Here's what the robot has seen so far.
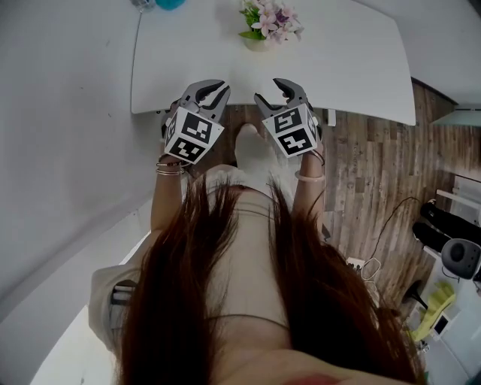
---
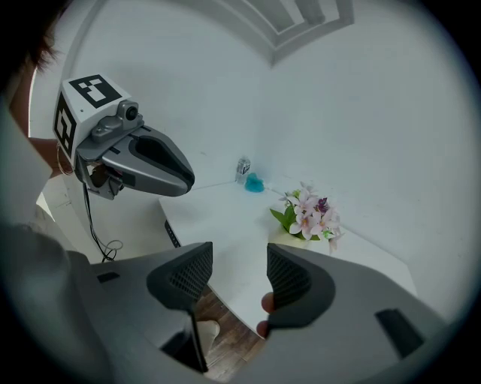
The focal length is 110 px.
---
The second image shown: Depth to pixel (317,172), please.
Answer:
54.0 cm
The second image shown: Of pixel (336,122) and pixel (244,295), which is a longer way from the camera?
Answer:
pixel (336,122)
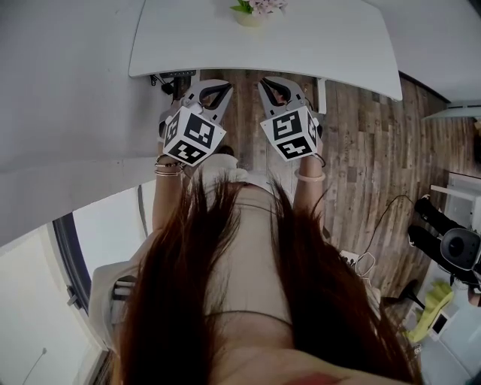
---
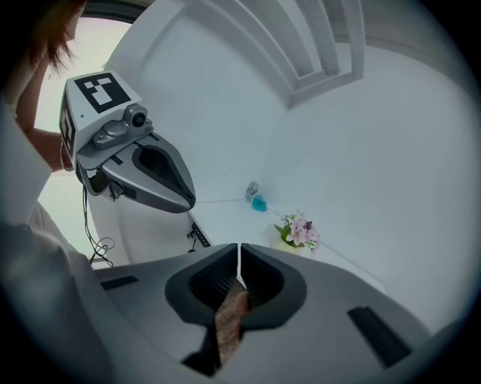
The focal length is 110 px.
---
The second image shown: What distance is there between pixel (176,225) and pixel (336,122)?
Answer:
81.8 cm
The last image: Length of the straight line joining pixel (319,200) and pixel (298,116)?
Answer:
65.0 cm
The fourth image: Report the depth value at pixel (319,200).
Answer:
66.9 cm
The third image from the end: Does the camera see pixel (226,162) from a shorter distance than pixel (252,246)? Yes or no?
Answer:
no
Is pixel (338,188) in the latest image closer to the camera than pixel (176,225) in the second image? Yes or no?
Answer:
no
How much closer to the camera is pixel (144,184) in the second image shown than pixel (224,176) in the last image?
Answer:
60.3 cm
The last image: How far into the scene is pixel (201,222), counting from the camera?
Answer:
49.5 cm
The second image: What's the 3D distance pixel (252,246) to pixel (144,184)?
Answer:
31.4 cm
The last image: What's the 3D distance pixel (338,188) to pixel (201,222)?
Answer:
81.5 cm
